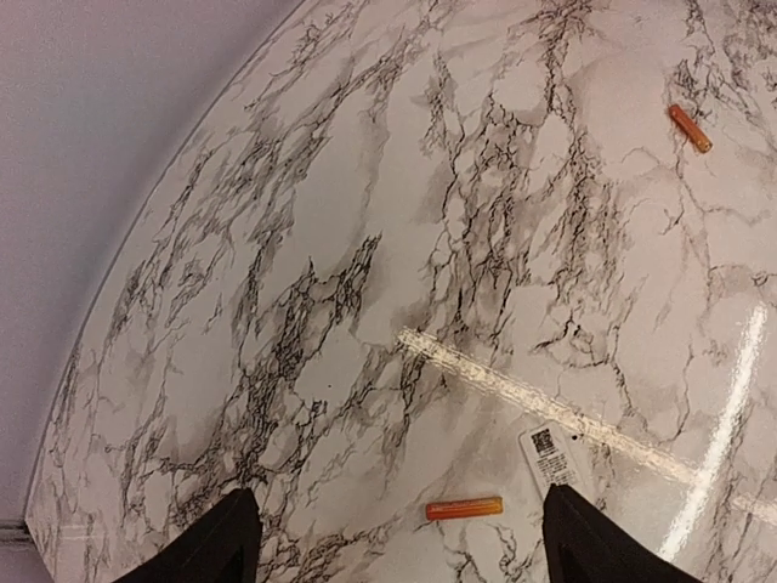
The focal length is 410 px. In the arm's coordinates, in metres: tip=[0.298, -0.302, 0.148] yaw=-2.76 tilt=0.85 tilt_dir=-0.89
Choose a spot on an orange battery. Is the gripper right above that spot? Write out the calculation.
Orange battery: at (465, 509)
Spot straight below the gripper: (481, 478)
Gap right in the picture ≈ -0.008 m
Gap up in the picture ≈ -0.017 m
Picture right, in the arm's axes = (cos(yaw), sin(yaw)) = (cos(-2.76), sin(-2.76)) = (-0.928, -0.372)
Picture up, in the arm's axes = (-sin(yaw), cos(yaw)) = (0.372, -0.928)
Move = gap right × picture right + gap up × picture up = -0.008 × (-0.928, -0.372) + (-0.017) × (0.372, -0.928) = (0.001, 0.019) m
Goal = tip + move = (0.298, -0.302) + (0.001, 0.019) = (0.299, -0.283) m
Length of the move = √(0.001² + 0.019²) = 0.019 m
Lined up (within 0.02 m)? 0.019 < 0.02, so yes
